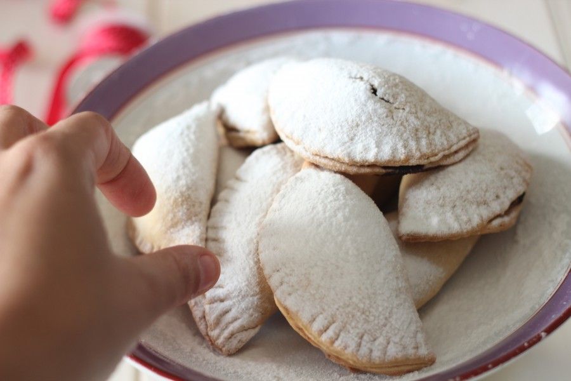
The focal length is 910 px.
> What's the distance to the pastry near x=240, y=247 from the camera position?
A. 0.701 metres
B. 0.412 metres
B. 0.412 metres
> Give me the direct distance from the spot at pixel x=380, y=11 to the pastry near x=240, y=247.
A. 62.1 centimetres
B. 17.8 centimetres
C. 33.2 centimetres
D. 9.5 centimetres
B. 17.8 centimetres
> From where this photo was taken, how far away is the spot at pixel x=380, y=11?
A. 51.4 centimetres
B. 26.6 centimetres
A. 51.4 centimetres
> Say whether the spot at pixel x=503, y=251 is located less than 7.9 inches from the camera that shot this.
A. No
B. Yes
A. No
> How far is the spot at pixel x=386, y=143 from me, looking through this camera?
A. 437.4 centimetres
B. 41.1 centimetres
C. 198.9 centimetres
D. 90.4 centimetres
B. 41.1 centimetres
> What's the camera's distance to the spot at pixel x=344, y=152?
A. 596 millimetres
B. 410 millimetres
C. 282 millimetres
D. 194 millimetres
B. 410 millimetres
